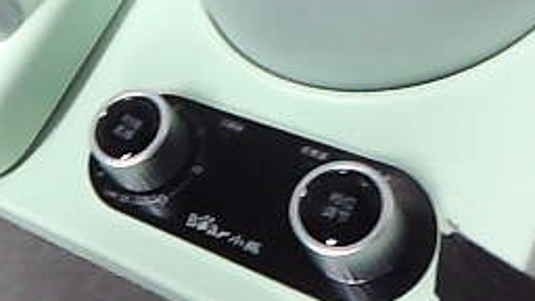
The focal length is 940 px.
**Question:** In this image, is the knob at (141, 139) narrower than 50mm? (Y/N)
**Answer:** Y

